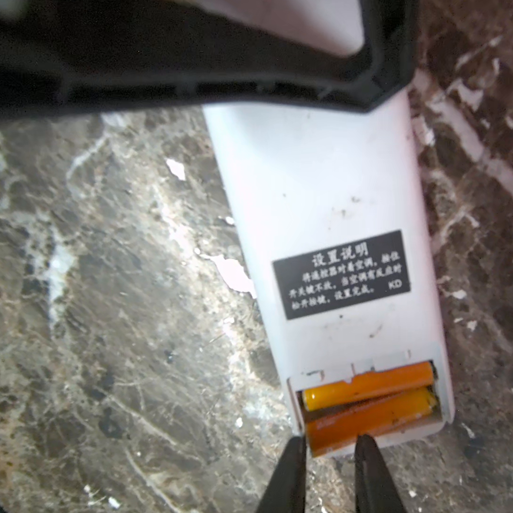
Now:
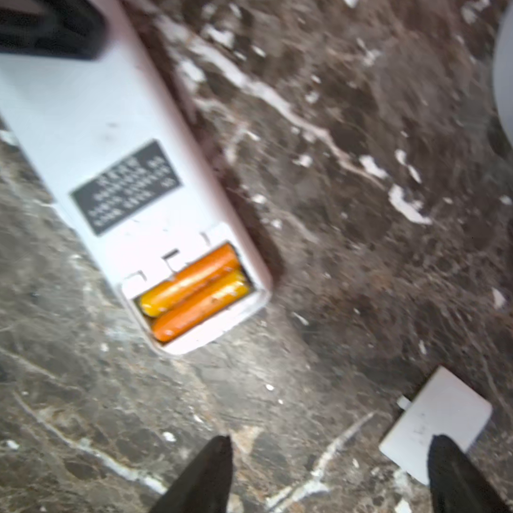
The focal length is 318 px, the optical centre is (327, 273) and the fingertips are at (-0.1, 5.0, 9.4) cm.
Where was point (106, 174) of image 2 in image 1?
[325, 253]
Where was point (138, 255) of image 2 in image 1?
[327, 352]
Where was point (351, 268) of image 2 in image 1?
out of view
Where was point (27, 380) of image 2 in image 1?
[143, 441]
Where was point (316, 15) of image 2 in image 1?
out of view
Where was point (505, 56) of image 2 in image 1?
out of view
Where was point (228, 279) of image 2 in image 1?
[414, 398]
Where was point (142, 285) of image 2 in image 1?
[316, 381]
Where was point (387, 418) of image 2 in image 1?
out of view
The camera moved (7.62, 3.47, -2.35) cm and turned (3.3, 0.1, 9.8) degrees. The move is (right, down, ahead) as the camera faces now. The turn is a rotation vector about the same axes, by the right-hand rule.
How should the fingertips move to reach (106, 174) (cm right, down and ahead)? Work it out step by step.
In image 1: (325, 253)
Lens distortion: small
With the camera's turn undone = (325, 253) rotated by (-3.3, -0.1, -9.8) degrees = (323, 272)
Shift in x = 323 − 106 = 217 px
Pixels from centre = 323 − 327 = -4 px
Depth = (focal length × move right − pixels from centre × move ahead) / shift = (318 × 7.62 − (-4) × (-2.35)) / 217 = (2423.16 − 9.4) / 217 = 2413.76 / 217 = 11.1 cm
Right of the camera ≈ -7.8 cm
Down from the camera ≈ -3.3 cm
From the fingertips = (right, down, depth) − fingertips = (-7.8, -3.3, 11.1) − (-0.1, 5.0, 9.4) = (-7.7, -8.3, 1.7) cm
Would closing now pinch that exact spot? no
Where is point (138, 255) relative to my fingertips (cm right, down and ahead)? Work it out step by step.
In image 1: (327, 352)
Lens distortion: small
With the camera's turn undone = (327, 352) rotated by (-3.3, -0.1, -9.8) degrees = (342, 371)
Shift in x = 342 − 138 = 204 px
Pixels from centre = 342 − 327 = 15 px
Depth = (focal length × move right − pixels from centre × move ahead) / shift = (318 × 7.62 − 15 × (-2.35)) / 204 = (2423.16 − (-35.25)) / 204 = 2458.41 / 204 = 12.1 cm
Right of the camera = (x − centre x) × depth / focal length = (138 − 327) × 12.1 / 318 = -7.2 cm
Down from the camera = (y − centre y) × depth / focal length = (255 − 273) × 12.1 / 318 = -0.7 cm
From the fingertips = (right, down, depth) − fingertips = (-7.2, -0.7, 12.1) − (-0.1, 5.0, 9.4) = (-7.1, -5.7, 2.7) cm
Would closing now pinch that exact spot? no
